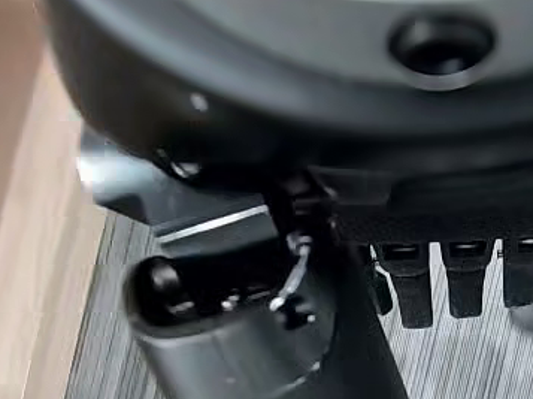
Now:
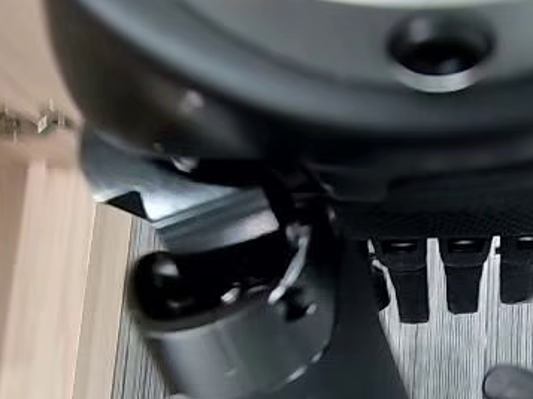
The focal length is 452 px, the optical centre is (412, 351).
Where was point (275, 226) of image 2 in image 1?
moved
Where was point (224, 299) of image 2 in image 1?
on the gripper
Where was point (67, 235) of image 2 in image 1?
hidden
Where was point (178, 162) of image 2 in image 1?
on the gripper
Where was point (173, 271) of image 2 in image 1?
on the gripper
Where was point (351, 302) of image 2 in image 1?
on the gripper
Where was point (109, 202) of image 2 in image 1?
on the gripper
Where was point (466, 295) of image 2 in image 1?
on the gripper
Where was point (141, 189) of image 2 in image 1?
on the gripper
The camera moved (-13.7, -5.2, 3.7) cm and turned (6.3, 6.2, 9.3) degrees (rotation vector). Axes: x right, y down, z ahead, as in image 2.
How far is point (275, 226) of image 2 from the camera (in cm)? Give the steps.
In image 1: it moved, so can't triangulate
Depth by eye ≈ 5.8 cm
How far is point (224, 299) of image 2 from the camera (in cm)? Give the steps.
In image 1: it moves with the camera, so can't triangulate
Depth by eye ≈ 6.0 cm
